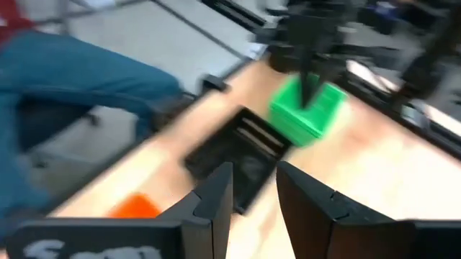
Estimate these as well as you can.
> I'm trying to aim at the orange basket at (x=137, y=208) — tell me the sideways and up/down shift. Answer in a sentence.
The sideways and vertical offset from the gripper's axis to the orange basket at (x=137, y=208) is 0.119 m to the left and 0.120 m down.
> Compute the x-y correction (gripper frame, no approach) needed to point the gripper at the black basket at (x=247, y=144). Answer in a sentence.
Aligning the claw with the black basket at (x=247, y=144) in the gripper frame takes 0.018 m to the right and 0.115 m down.
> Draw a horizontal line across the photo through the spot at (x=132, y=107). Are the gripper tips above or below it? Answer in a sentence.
The gripper tips appear below the spot at (x=132, y=107) in the photo.
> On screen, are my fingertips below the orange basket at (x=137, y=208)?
No.
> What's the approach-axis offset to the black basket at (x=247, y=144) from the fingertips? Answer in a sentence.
The forward distance from the fingertips along the gripper's pointing direction to the black basket at (x=247, y=144) is 0.293 m.
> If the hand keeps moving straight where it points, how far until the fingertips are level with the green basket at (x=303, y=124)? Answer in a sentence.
In the gripper's forward direction, the gap from the tips to the green basket at (x=303, y=124) measures 0.285 m.
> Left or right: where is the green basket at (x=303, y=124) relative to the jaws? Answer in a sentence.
For alignment with the green basket at (x=303, y=124), the direction of travel is right.
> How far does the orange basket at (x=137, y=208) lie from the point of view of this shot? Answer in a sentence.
The depth of the orange basket at (x=137, y=208) is 0.266 m.
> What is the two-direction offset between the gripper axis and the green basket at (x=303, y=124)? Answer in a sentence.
In gripper coordinates, pointing the fingers straight at the green basket at (x=303, y=124) calls for a shift of 0.114 m to the right and 0.075 m down.
